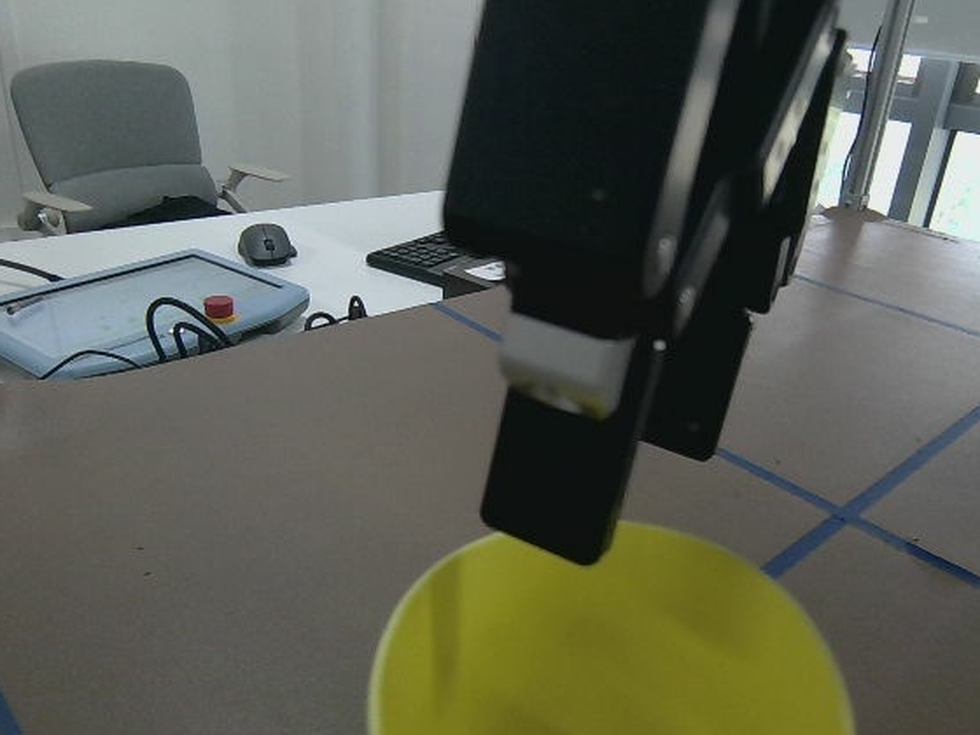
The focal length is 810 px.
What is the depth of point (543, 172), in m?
0.103
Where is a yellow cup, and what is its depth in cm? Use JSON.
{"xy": [681, 707], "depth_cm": 16.0}
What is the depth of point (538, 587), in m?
0.152
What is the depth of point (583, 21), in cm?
9.8
